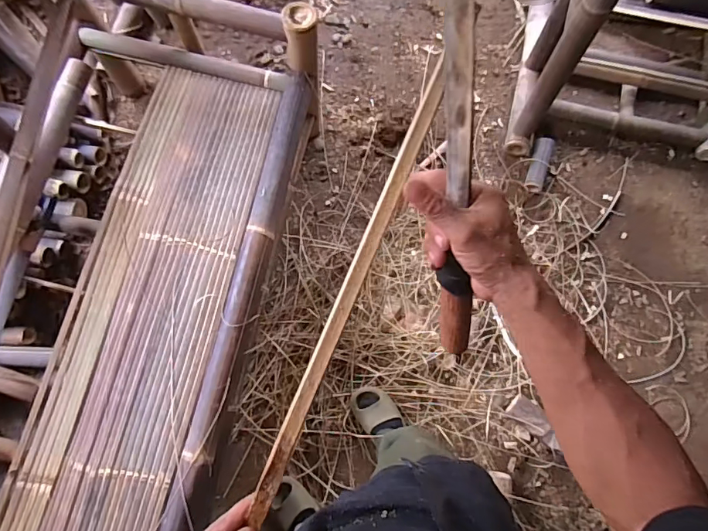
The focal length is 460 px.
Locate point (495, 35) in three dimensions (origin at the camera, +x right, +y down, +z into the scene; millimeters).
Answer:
(496, -804, 1617)

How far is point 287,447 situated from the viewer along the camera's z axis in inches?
14.75

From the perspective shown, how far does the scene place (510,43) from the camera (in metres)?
1.598

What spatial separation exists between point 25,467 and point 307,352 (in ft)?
2.276

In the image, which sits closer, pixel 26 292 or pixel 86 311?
pixel 86 311

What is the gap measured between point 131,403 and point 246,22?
3.147 feet

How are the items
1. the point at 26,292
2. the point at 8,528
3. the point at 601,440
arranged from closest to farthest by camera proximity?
the point at 601,440, the point at 8,528, the point at 26,292

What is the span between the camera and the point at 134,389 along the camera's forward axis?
3.384 ft

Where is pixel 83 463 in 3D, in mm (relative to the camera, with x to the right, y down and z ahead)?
(-576, 424, 989)

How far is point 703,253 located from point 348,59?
1333 mm

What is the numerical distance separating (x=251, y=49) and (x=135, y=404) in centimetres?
119.5

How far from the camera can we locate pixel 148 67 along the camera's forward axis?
1.560 metres

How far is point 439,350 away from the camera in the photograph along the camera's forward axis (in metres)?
1.333

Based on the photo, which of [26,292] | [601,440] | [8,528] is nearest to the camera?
[601,440]

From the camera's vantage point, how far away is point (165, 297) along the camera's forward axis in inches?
42.53

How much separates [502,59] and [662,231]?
794mm

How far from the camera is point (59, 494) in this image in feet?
3.192

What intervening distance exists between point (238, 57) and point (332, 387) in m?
1.138

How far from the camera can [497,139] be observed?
1.563 m

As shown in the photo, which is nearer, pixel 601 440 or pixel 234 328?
pixel 601 440

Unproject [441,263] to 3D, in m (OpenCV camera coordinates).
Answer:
(0.078, -0.002, 0.402)

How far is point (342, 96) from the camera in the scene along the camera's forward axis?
157.8cm

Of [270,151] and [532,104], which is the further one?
[532,104]
